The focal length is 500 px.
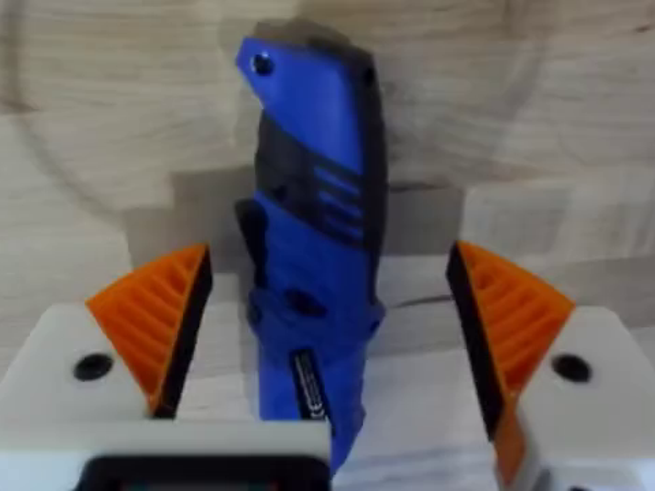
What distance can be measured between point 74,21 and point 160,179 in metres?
0.06

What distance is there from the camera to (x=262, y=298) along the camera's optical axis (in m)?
0.19

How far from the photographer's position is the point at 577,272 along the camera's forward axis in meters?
0.24

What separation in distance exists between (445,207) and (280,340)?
0.294 ft

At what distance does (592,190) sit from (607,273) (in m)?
0.05

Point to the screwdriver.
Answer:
(315, 164)

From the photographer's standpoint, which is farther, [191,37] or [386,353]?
[386,353]

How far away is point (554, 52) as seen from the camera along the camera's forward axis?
0.19 metres

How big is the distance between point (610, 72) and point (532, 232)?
0.235 feet

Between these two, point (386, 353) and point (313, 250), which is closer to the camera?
point (313, 250)

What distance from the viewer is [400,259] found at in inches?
8.89

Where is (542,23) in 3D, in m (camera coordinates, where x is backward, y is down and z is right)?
(-0.182, -0.081, 0.078)

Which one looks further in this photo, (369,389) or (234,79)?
(369,389)

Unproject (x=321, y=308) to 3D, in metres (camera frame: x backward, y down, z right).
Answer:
(-0.185, 0.023, -0.002)

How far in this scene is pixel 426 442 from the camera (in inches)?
11.50

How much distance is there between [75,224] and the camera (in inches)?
7.84

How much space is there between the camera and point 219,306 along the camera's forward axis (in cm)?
22.7

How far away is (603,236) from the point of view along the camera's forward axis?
233 millimetres
